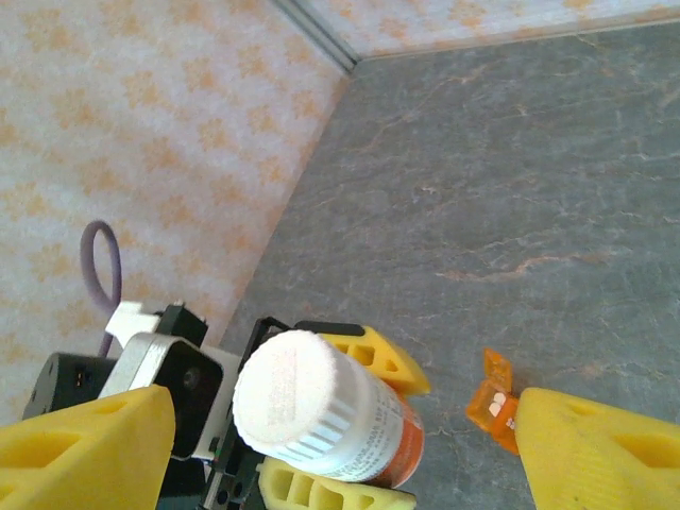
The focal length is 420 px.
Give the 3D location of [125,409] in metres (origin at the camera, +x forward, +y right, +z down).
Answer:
(0.077, -0.041, 0.030)

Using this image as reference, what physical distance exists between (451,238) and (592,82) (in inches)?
8.70

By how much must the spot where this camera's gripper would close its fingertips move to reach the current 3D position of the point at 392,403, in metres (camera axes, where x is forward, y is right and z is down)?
(0.068, 0.018, 0.024)

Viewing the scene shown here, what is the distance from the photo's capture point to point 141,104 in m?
0.62

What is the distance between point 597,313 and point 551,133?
0.667 feet

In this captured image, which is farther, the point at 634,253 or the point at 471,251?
the point at 471,251

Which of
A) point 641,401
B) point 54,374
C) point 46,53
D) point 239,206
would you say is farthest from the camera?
point 239,206

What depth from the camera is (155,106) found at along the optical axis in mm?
630

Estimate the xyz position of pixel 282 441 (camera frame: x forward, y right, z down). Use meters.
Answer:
(0.125, -0.019, 0.058)

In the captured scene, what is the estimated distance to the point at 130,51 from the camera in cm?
59.1

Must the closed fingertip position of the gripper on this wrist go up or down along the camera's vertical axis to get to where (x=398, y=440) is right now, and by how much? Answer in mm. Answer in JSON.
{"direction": "down", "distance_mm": 38}

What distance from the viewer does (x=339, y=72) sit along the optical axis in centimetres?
80.7

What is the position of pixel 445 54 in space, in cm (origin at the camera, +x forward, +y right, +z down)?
(60.8, 14.9, -29.0)

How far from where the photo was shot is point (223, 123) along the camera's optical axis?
2.298 feet

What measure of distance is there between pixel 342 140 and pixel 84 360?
1.825 ft

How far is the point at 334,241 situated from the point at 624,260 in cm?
37.4

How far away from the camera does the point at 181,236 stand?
70.8cm

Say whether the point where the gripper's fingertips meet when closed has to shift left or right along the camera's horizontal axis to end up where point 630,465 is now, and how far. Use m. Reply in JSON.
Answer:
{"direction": "right", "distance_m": 0.042}

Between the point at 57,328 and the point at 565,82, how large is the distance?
76.9 cm

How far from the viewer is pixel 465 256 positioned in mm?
464

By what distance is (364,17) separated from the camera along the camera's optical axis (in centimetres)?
67.1

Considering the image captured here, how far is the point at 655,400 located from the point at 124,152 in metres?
0.70

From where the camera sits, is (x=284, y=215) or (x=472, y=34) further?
(x=284, y=215)

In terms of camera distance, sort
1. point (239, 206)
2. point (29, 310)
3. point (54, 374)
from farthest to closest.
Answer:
point (239, 206) → point (29, 310) → point (54, 374)

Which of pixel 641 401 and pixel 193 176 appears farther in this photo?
pixel 193 176

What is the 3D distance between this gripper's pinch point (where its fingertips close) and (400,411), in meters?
0.08

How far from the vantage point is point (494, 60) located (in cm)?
54.0
